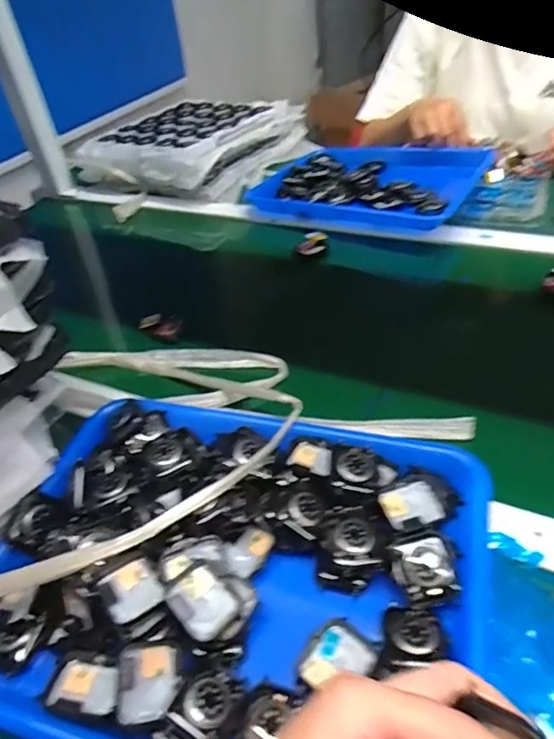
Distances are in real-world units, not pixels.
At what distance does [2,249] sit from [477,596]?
0.367 metres

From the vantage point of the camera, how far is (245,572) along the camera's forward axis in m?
0.354

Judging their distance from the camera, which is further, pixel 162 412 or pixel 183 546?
pixel 162 412

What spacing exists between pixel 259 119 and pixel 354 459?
2.477 ft

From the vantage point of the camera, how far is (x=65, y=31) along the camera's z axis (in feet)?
4.254

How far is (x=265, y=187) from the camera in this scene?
81.4cm

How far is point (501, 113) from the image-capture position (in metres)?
0.934

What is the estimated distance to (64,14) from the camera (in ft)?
4.217

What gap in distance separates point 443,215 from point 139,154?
50.9 cm

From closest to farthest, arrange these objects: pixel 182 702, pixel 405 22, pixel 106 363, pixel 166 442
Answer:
pixel 182 702 → pixel 166 442 → pixel 106 363 → pixel 405 22

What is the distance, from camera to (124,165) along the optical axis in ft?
2.946

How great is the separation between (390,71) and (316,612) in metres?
0.961

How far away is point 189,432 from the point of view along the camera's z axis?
42.9cm

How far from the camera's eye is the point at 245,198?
0.814 m

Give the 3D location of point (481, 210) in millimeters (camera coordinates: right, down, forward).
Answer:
(292, -227, 731)

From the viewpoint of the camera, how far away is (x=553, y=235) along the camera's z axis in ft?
2.154

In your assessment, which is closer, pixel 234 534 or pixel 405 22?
pixel 234 534

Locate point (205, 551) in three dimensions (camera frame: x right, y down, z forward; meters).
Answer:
(-0.050, 0.127, 0.357)

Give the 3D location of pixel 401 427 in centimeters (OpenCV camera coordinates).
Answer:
(10.5, 4.9, 43.6)

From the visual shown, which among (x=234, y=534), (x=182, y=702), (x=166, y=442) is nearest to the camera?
(x=182, y=702)

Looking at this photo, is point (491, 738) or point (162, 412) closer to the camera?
point (491, 738)

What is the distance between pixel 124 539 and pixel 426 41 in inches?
38.64

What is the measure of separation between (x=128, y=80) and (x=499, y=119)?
1.194m
